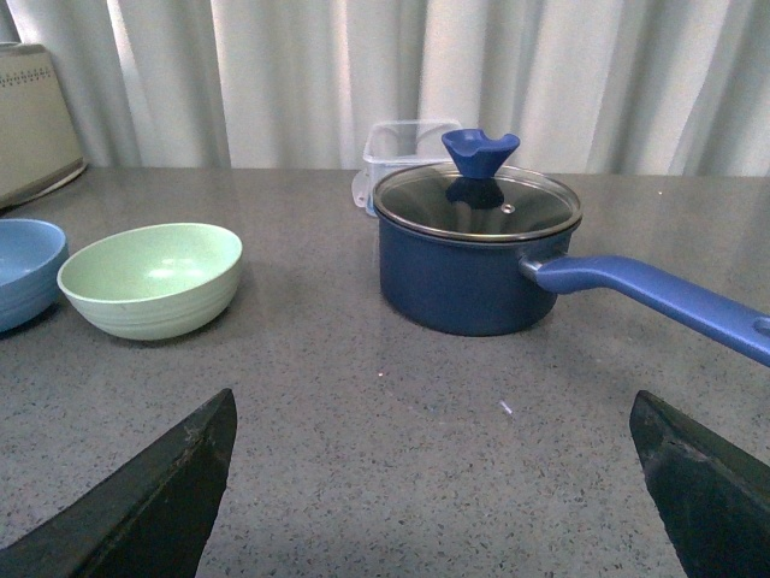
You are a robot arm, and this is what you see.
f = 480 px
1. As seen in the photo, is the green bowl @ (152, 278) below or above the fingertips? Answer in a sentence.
In the photo, the green bowl @ (152, 278) is above the fingertips.
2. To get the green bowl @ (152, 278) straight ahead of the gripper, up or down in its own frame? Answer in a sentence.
Shift down.
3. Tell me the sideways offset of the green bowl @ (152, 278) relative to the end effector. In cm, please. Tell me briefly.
22.1cm to the left, more or less.
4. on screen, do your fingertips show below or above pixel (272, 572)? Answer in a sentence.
The fingertips appear above pixel (272, 572) in the photo.
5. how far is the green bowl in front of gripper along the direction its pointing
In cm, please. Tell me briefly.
30.6cm along the approach axis.
